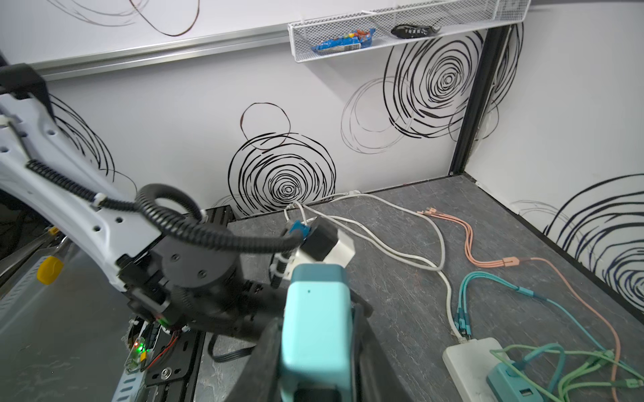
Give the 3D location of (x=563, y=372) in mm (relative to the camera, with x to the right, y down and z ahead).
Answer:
(352, 229, 317)

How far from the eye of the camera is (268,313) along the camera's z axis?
22.9cm

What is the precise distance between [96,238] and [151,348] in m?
0.281

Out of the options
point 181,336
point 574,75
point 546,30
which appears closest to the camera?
point 181,336

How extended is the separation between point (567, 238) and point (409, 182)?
371mm

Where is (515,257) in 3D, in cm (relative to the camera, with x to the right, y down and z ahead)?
(37.0, 10.1, 41.3)

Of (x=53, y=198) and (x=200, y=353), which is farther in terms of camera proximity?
(x=200, y=353)

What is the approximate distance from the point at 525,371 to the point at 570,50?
54.8 centimetres

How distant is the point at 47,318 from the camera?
1.549ft

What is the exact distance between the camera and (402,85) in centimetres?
57.2

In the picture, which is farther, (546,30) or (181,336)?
(546,30)

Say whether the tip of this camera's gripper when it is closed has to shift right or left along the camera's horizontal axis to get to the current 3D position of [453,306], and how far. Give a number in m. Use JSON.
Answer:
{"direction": "right", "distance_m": 0.248}

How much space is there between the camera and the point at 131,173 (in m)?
0.585

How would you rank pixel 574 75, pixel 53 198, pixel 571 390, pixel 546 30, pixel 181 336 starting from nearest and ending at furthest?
pixel 53 198 → pixel 571 390 → pixel 181 336 → pixel 574 75 → pixel 546 30

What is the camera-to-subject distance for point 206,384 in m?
0.354

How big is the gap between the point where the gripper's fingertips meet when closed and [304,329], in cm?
2.3

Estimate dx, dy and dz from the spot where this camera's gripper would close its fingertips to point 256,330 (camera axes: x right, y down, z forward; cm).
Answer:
(-5.7, 7.2, 13.1)

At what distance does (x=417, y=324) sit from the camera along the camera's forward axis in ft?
1.263

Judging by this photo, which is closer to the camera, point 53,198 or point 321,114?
point 53,198

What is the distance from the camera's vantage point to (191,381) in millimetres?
358

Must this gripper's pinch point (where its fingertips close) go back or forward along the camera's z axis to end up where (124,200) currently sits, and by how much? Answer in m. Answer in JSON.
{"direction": "forward", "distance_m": 0.144}

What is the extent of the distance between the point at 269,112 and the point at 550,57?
614 millimetres

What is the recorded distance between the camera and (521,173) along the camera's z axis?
554 mm

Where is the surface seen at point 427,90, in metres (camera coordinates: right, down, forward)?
(0.296, -0.267, 0.588)

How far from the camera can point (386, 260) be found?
0.484m

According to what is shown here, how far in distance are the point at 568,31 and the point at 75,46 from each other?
3.102 feet

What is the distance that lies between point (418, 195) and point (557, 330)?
35.3 centimetres
